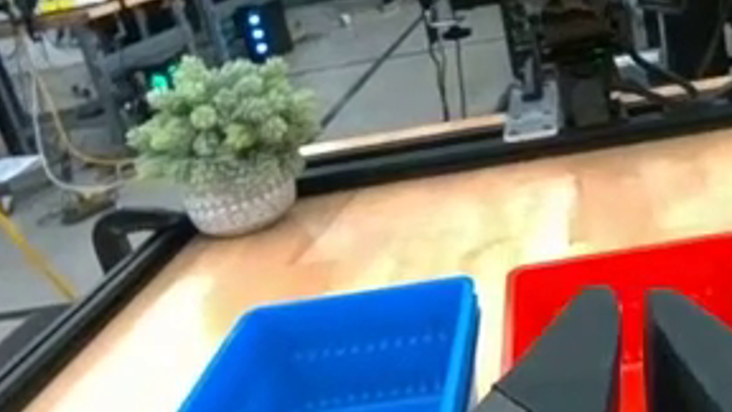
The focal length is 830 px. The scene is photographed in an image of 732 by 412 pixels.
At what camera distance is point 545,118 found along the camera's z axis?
0.764m

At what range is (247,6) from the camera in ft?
15.660

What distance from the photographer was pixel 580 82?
2.371 ft

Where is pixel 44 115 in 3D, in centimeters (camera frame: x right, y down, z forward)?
(-167.1, -48.9, 486.8)

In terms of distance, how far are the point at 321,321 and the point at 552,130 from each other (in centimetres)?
40.3

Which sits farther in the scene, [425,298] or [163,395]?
[163,395]

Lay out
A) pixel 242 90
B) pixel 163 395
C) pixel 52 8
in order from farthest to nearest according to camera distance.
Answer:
pixel 52 8 > pixel 242 90 > pixel 163 395

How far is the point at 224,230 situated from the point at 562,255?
0.309 m

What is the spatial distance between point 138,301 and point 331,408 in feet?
0.949

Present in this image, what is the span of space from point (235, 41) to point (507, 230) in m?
4.417

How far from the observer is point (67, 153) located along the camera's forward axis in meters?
4.941

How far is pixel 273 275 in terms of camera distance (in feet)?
2.114

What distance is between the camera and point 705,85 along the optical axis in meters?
0.821

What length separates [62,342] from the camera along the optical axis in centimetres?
59.3

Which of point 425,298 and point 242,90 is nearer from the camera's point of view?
point 425,298

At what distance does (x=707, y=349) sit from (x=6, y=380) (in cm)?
53.8

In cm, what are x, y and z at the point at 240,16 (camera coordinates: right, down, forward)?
(-66.3, -105.1, 479.2)

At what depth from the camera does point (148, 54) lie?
500.0 cm

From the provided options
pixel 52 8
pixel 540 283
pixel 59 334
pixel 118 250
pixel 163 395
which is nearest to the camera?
pixel 540 283

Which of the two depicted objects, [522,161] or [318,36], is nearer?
[522,161]

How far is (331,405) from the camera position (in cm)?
41.8

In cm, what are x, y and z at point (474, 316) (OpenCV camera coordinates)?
(4.9, 4.9, 36.9)

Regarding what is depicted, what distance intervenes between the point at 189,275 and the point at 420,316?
13.27 inches
